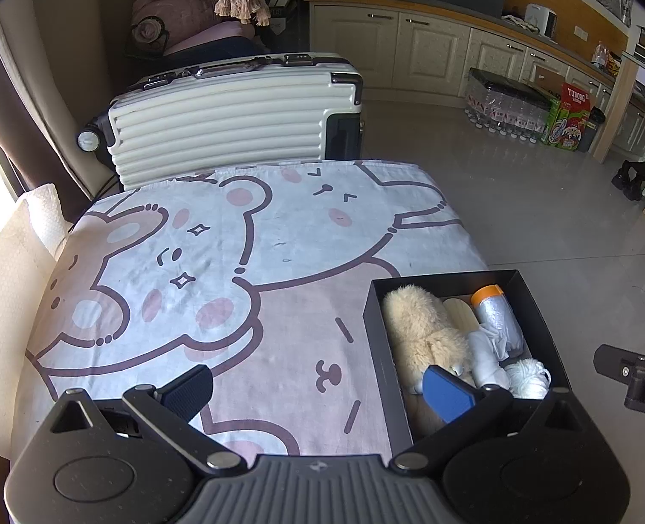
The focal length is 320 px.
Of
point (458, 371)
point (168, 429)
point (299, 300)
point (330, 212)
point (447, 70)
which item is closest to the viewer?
point (168, 429)

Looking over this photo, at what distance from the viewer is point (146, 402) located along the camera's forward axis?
0.074m

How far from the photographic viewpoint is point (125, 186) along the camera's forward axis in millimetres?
557

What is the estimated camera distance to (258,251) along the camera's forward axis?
44.3cm

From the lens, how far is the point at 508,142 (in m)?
1.183

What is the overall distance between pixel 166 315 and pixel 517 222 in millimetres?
899

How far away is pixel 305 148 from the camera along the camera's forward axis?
581 mm

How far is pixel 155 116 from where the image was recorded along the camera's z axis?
1.520ft

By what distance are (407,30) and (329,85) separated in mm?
973

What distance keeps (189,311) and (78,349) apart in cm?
18.3

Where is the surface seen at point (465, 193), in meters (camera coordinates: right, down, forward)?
(0.425, -0.213, 0.869)

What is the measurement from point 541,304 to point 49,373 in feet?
3.116

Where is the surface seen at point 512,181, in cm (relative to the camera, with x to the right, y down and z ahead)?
(66.5, -30.0, 95.3)

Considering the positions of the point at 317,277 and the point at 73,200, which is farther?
the point at 73,200

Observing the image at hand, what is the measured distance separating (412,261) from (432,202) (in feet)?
0.528

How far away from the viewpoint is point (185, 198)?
524 millimetres

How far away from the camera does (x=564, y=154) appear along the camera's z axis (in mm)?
1220

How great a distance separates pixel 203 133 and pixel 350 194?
287mm

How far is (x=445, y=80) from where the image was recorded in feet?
4.116

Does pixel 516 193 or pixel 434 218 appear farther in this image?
pixel 516 193

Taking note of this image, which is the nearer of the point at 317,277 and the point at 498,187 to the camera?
the point at 317,277

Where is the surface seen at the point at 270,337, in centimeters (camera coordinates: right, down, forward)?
(-6.0, 8.6, 35.4)

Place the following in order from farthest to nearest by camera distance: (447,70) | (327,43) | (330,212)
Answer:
(447,70)
(327,43)
(330,212)
